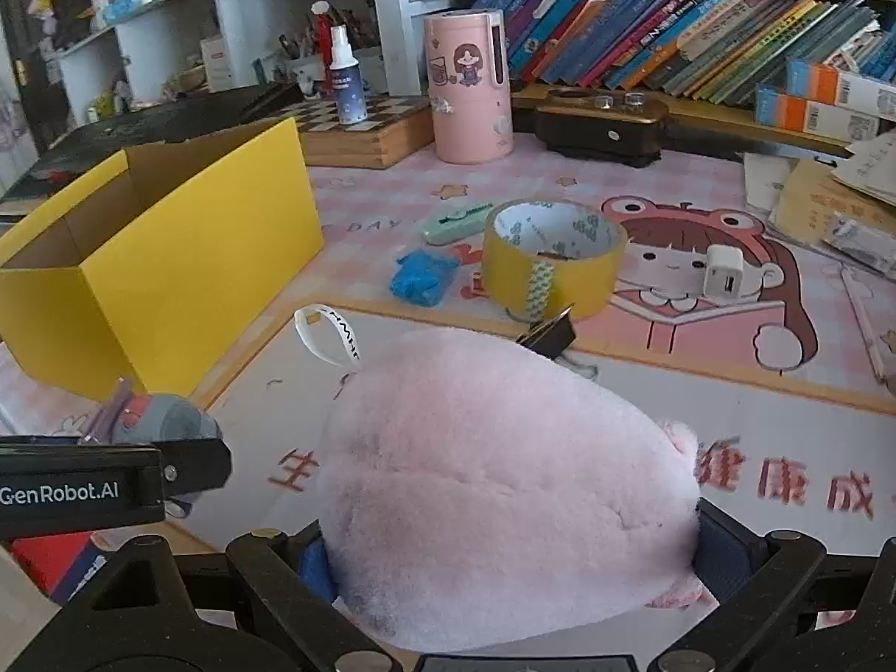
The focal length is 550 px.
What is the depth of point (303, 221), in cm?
39.7
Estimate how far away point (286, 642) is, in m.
0.061
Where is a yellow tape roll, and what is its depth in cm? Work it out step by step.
Location: (574, 275)
Endpoints: (483, 259), (619, 264)
Size in pixels = sqrt((619 - 483)^2 + (264 - 259)^2) = 136 px
Actual size: about 8.2 cm
Distance = focal length * actual size / size in pixels = 550 * 8.2 / 136 = 33.2 cm
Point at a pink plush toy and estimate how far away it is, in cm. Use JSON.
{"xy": [497, 497], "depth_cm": 9.6}
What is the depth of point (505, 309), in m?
0.350
